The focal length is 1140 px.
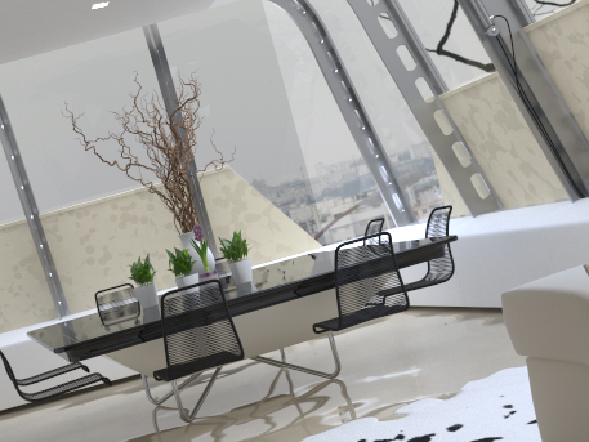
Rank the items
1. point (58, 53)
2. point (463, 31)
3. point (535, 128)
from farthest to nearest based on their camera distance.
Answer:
point (58, 53)
point (463, 31)
point (535, 128)

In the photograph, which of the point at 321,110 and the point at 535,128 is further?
the point at 321,110

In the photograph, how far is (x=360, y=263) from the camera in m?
6.70

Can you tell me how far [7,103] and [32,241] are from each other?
132cm

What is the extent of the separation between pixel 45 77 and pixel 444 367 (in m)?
5.16

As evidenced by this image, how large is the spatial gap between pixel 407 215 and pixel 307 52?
6.14 ft

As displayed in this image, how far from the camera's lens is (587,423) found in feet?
8.44

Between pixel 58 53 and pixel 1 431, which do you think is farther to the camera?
pixel 58 53

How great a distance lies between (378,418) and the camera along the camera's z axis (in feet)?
19.5

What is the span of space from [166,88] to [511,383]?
17.5 ft

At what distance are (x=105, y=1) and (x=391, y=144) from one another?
3.60 meters

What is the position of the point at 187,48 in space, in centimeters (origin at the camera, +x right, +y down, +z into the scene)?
(-98, -158, 1048)

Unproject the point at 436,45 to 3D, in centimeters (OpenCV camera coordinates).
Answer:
(109, -135, 888)

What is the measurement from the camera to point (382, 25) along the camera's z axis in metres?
9.49

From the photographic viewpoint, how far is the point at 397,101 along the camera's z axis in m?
10.0

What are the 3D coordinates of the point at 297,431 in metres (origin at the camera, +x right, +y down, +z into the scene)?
(0.01, 1.13, 6.16)

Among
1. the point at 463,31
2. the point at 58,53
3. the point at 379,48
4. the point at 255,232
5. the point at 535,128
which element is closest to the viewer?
the point at 535,128

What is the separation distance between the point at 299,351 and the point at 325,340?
1.11ft

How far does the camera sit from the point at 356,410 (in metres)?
6.31

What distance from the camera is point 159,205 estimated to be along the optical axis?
35.4 feet

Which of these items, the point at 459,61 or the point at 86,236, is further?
the point at 86,236

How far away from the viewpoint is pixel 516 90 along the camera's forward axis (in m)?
7.67

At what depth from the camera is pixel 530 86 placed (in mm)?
7606
